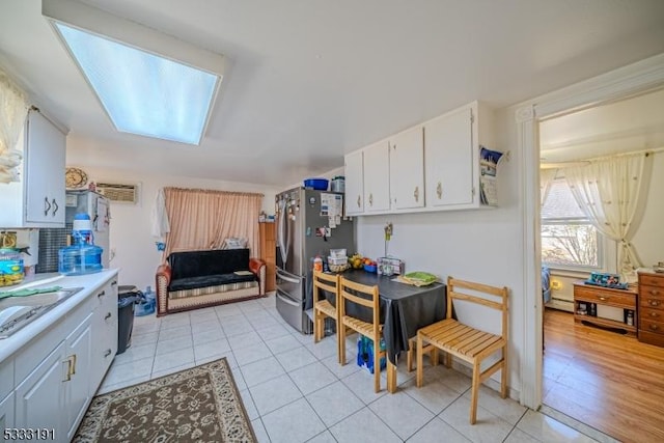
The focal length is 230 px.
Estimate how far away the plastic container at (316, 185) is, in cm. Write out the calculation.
Opposite edges: (303, 182), (328, 185)
Actual size ≈ 35.1 cm
Size in the image = √((328 - 303)² + (185 - 182)²) = 25 px
Distance = focal length · actual size / size in the image = 230 · 35.1 / 25 = 322.9 cm
